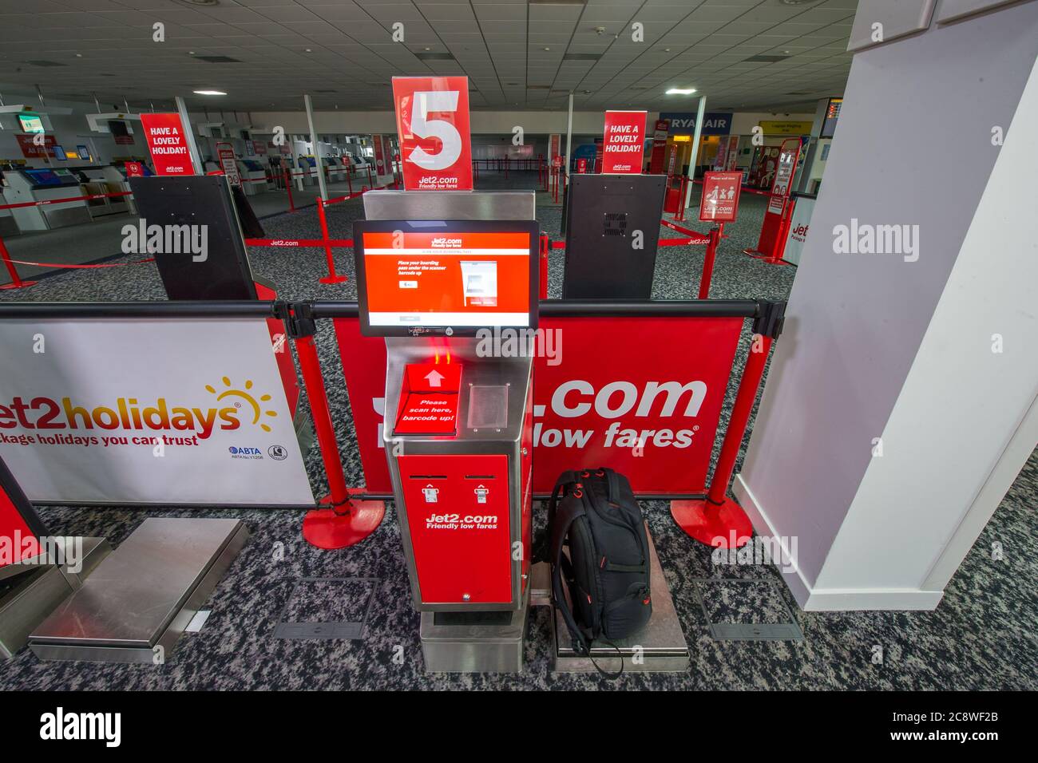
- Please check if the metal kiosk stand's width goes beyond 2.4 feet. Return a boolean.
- False
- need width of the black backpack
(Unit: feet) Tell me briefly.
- About 0.9 feet.
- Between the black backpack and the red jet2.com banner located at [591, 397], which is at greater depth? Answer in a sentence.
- The red jet2.com banner is further away.
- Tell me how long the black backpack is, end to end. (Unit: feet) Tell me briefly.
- About 1.6 feet.
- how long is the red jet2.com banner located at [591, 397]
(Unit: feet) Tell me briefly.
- Maybe 4.6 feet.
